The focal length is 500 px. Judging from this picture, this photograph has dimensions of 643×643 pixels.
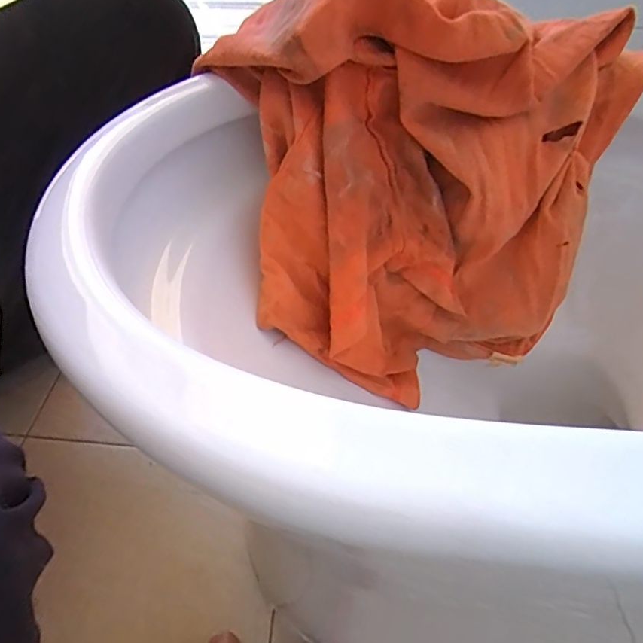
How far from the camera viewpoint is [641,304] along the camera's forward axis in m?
0.37

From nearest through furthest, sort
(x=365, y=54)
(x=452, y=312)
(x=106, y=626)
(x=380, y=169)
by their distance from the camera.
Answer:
1. (x=365, y=54)
2. (x=380, y=169)
3. (x=452, y=312)
4. (x=106, y=626)

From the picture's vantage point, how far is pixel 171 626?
0.45 metres

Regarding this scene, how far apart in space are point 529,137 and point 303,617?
42.1cm

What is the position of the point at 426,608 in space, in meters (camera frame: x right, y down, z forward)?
(0.090, 0.245, 0.447)

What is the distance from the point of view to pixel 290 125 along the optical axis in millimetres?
294

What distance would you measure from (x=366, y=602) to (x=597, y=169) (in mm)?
399

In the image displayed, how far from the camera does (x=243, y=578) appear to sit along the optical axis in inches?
18.64

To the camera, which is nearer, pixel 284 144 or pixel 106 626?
pixel 284 144

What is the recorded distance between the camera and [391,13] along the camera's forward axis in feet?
0.83

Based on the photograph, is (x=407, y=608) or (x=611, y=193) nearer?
(x=611, y=193)

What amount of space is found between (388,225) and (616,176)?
0.19 m

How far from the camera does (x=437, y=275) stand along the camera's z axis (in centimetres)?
33.3

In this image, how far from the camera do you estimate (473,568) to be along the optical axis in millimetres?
453

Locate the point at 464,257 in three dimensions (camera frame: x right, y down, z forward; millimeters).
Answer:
(96, -43, 338)

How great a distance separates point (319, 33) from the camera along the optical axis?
0.25 metres

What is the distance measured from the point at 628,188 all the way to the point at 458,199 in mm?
149

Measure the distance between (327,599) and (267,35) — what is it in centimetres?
44.4

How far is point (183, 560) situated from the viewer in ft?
1.59

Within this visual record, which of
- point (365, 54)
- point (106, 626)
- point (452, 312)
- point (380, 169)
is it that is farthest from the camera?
point (106, 626)

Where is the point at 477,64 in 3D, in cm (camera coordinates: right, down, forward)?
(8.1, -13.4, 25.7)

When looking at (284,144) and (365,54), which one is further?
(284,144)

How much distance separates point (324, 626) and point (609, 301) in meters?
0.35
